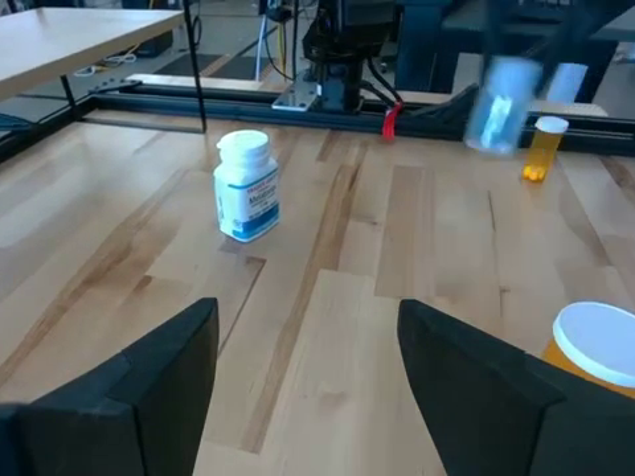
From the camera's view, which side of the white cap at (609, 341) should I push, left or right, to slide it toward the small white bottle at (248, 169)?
Right
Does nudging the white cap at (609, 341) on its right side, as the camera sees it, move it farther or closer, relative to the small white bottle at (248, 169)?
Closer
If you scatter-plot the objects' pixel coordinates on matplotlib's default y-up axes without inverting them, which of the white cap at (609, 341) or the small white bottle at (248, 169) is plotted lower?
The small white bottle
